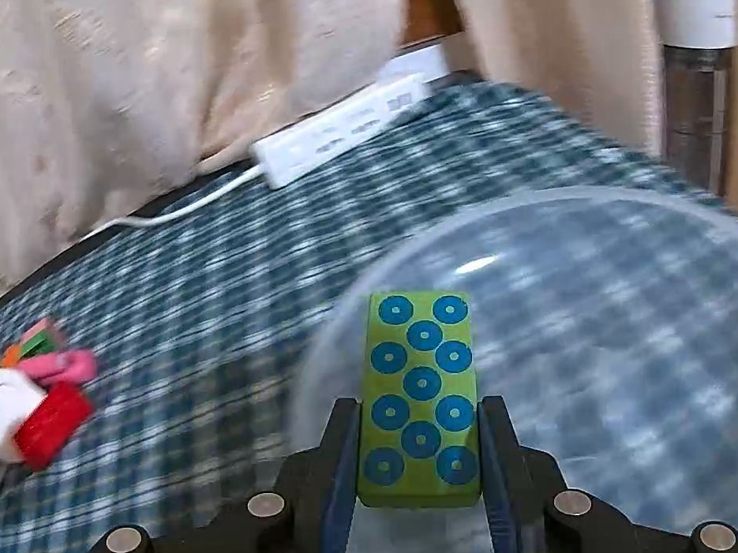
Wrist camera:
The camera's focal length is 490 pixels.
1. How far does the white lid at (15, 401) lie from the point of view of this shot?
~24.5 cm
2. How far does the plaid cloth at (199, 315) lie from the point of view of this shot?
~31.9 cm
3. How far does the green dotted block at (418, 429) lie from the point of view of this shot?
~11.2 cm
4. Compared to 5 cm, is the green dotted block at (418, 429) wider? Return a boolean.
False
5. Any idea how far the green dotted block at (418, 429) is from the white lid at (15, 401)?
~31.9 cm
